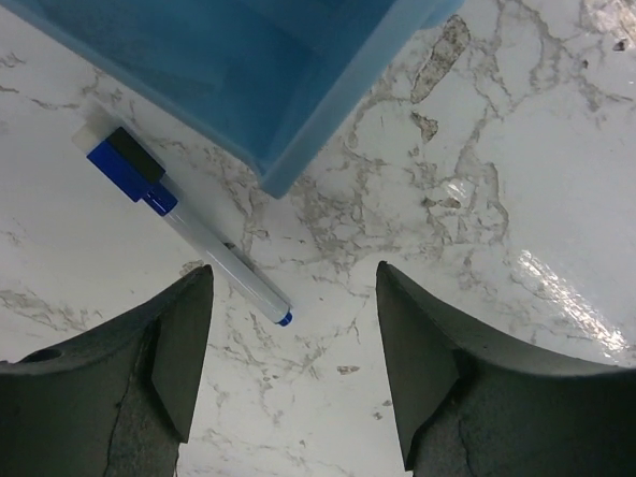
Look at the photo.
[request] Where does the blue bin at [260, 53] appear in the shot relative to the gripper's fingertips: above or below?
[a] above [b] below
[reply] a
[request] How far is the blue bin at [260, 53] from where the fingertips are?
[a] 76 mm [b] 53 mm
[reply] a
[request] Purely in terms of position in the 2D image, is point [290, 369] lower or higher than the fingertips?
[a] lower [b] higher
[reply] a
